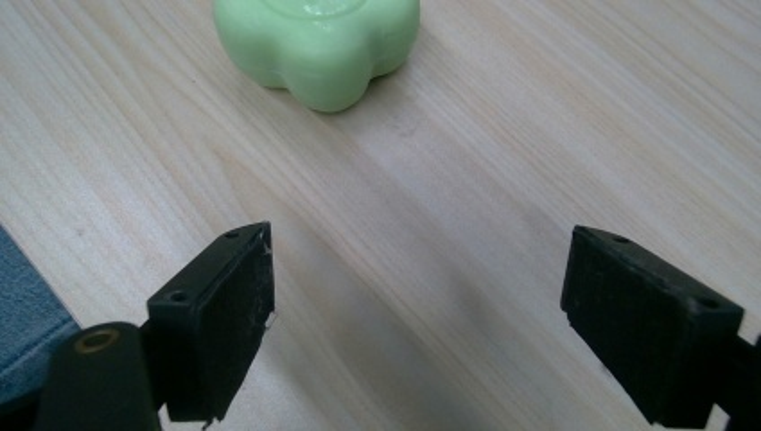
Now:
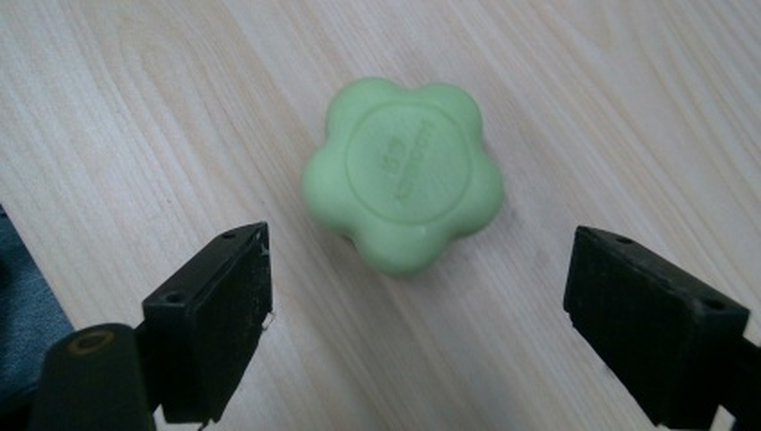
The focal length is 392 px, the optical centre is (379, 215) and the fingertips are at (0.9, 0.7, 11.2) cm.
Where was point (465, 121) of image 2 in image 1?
out of view
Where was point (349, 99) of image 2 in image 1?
out of view
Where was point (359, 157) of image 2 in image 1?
out of view
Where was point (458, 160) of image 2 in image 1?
out of view
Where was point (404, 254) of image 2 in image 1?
[323, 49]
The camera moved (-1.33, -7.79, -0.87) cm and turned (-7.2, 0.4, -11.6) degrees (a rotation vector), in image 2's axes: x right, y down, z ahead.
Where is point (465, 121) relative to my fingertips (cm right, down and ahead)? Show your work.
Same point in image 1: out of view, so can't triangulate
Depth ≈ 12.2 cm
Right of the camera = (x - centre x) · depth / focal length = (465 - 379) · 12.2 / 392 = 2.7 cm
Down from the camera = (y - centre y) · depth / focal length = (121 - 215) · 12.2 / 392 = -2.9 cm
From the fingertips = (right, down, depth) - fingertips = (2.7, -2.9, 12.2) - (0.9, 0.7, 11.2) = (1.8, -3.6, 1.0) cm
Between the fingers? no
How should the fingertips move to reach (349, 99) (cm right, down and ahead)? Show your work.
Same point in image 1: out of view, so can't triangulate
Depth ≈ 12.5 cm
Right of the camera = (x - centre x) · depth / focal length = (349 - 379) · 12.5 / 392 = -1.0 cm
Down from the camera = (y - centre y) · depth / focal length = (99 - 215) · 12.5 / 392 = -3.7 cm
From the fingertips = (right, down, depth) - fingertips = (-1.0, -3.7, 12.5) - (0.9, 0.7, 11.2) = (-1.9, -4.4, 1.3) cm
Between the fingers? no
